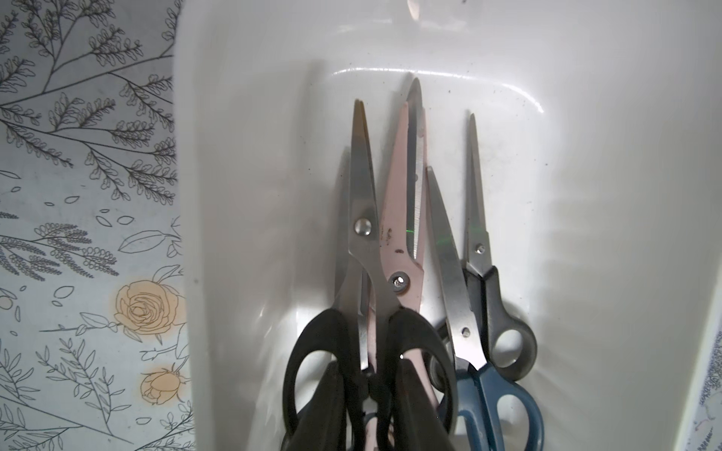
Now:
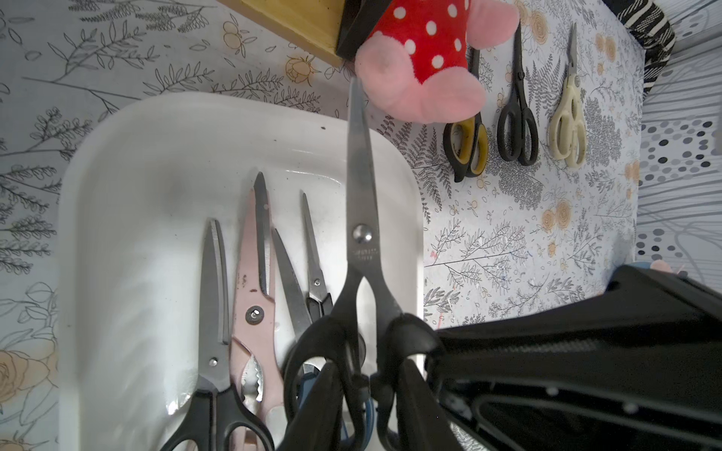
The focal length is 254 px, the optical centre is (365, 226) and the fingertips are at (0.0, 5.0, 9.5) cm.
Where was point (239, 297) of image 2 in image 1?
[382, 257]
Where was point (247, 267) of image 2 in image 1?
[392, 218]
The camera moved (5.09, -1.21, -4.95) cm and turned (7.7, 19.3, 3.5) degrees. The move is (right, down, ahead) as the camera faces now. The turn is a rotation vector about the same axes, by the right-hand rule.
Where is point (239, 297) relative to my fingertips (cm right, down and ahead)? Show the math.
Same point in image 1: (382, 257)
Lens distortion: small
Corrected for the turn = (382, 257) rotated by (-7.7, -19.3, -3.5) degrees = (297, 296)
Shift in x = 297 − 239 = 58 px
Pixels from centre = 297 − 365 = -68 px
Depth = (focal length × move right − pixels from centre × move ahead) / shift = (254 × 5.09 − (-68) × (-4.95)) / 58 = (1292.86 − 336.6) / 58 = 956.26 / 58 = 16.5 cm
Right of the camera ≈ -8.1 cm
Down from the camera ≈ 4.3 cm
Offset = (right, down, depth) − fingertips = (-8.1, 4.3, 16.5) − (0.0, 5.0, 9.5) = (-8.1, -0.7, 7.0) cm
Would the fingertips close on that exact spot? no
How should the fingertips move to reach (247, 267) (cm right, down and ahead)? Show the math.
Same point in image 1: (392, 218)
Lens distortion: small
Corrected for the turn = (392, 218) rotated by (-7.7, -19.3, -3.5) degrees = (306, 254)
Shift in x = 306 − 247 = 59 px
Pixels from centre = 306 − 365 = -59 px
Depth = (focal length × move right − pixels from centre × move ahead) / shift = (254 × 5.09 − (-59) × (-4.95)) / 59 = (1292.86 − 292.05) / 59 = 1000.81 / 59 = 17.0 cm
Right of the camera ≈ -7.9 cm
Down from the camera ≈ 2.5 cm
Offset = (right, down, depth) − fingertips = (-7.9, 2.5, 17.0) − (0.0, 5.0, 9.5) = (-7.9, -2.5, 7.5) cm
Would the fingertips close on that exact spot? no
